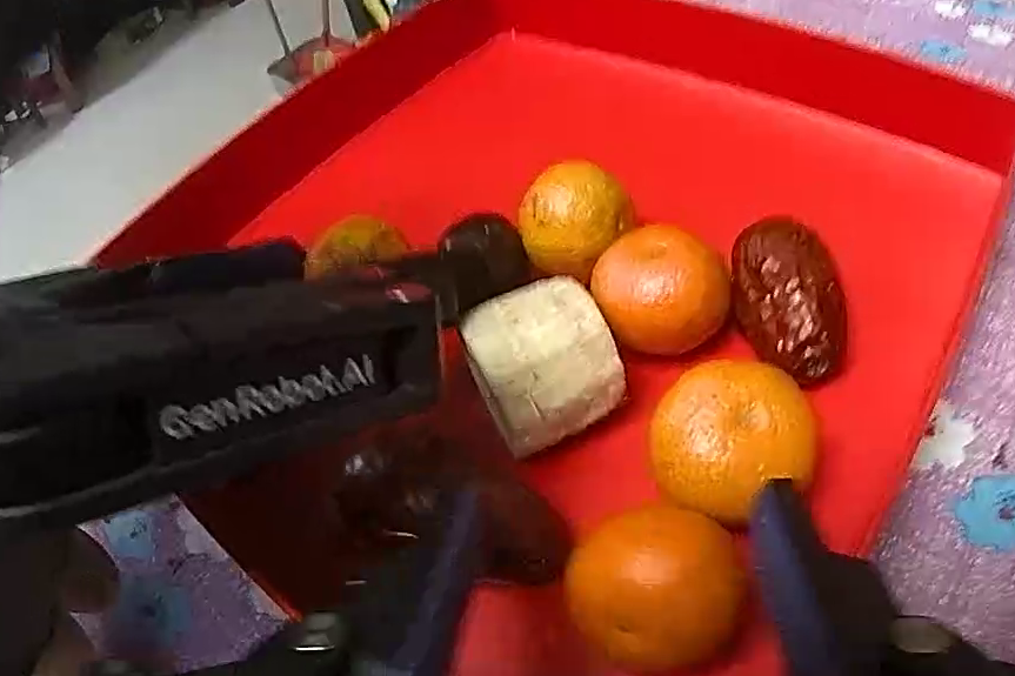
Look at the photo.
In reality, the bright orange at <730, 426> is three centimetres wide.
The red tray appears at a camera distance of twenty-five centimetres.
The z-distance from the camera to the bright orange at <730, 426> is fourteen centimetres.
